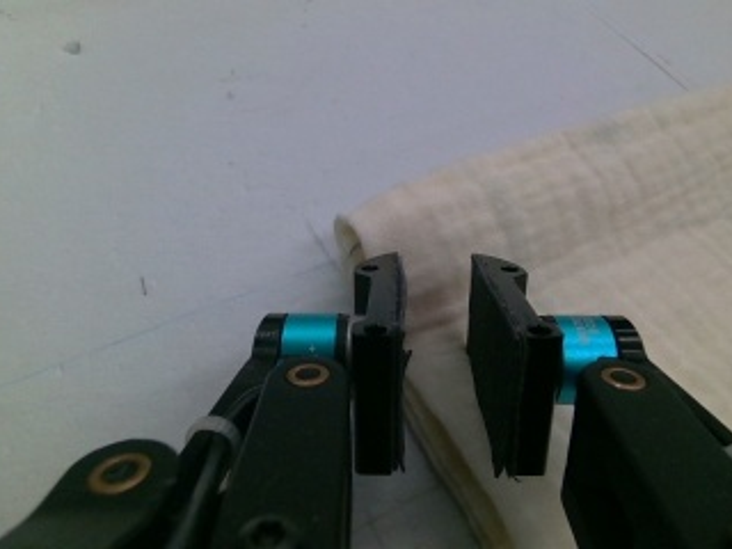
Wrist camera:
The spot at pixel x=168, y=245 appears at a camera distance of 13 cm.
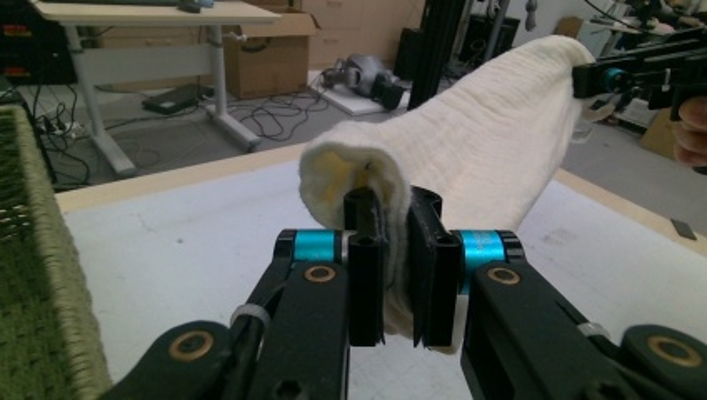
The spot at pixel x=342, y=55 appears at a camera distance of 304 cm.
